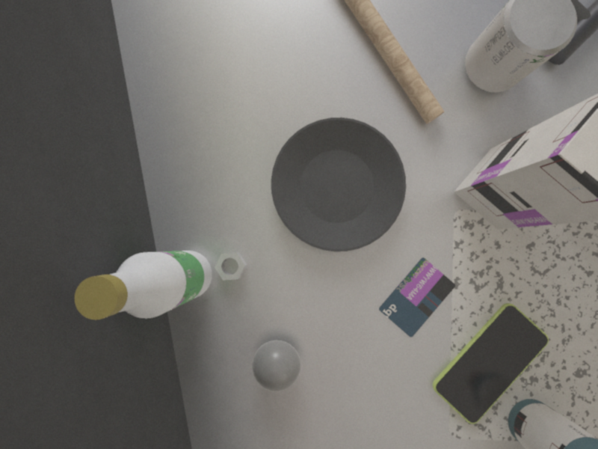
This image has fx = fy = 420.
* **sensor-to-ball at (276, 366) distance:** 45.8 cm
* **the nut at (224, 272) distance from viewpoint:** 50.4 cm
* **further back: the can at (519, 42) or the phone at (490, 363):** the phone
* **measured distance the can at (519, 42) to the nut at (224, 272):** 40.4 cm
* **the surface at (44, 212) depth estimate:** 30.6 cm
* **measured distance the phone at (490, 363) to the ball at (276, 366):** 26.0 cm
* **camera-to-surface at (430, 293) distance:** 51.4 cm
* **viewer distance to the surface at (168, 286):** 36.8 cm
